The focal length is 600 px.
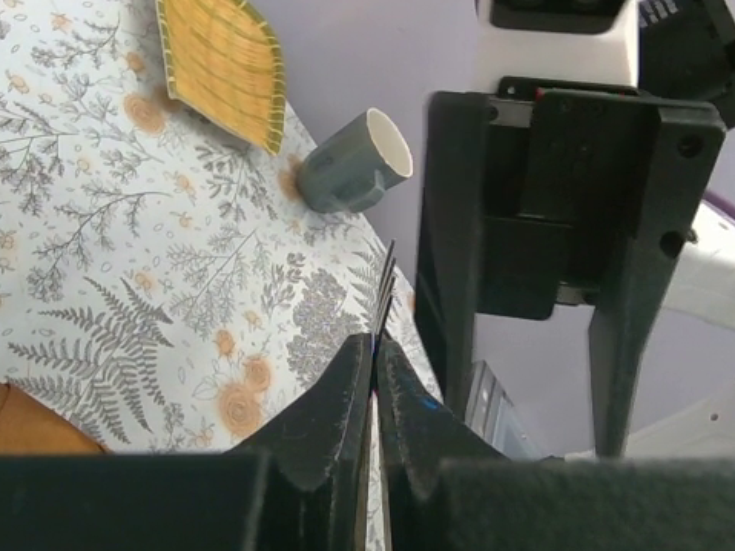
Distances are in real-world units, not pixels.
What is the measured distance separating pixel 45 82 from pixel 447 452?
472mm

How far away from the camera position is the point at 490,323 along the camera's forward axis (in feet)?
2.819

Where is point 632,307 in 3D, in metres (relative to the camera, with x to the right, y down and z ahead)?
(0.088, 0.011, 0.196)

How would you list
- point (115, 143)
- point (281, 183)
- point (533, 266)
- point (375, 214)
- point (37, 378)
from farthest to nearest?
1. point (375, 214)
2. point (281, 183)
3. point (115, 143)
4. point (37, 378)
5. point (533, 266)

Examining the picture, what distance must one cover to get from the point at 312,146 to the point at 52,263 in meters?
0.406

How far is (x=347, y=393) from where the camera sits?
0.103 m

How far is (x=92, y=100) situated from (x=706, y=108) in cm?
44.0

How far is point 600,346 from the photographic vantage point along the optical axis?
0.216 metres

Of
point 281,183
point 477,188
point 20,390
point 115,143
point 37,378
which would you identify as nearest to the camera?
point 477,188

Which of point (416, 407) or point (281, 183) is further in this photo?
point (281, 183)

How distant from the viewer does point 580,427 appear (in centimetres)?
88.6

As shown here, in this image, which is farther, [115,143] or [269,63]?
[269,63]

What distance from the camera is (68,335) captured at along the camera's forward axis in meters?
0.375

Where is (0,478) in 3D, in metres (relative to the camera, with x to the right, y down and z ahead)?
(-0.020, 0.011, 0.033)

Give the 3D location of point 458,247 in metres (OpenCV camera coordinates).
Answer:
(0.031, -0.009, 0.206)

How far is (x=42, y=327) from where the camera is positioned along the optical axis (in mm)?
364

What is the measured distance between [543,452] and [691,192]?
807 mm

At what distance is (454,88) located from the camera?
722 millimetres

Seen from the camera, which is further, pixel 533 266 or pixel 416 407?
pixel 533 266

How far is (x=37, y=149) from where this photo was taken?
41.5 cm

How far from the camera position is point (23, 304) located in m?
0.361

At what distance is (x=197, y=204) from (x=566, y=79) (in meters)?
0.381

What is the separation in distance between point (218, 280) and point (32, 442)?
8.74 inches
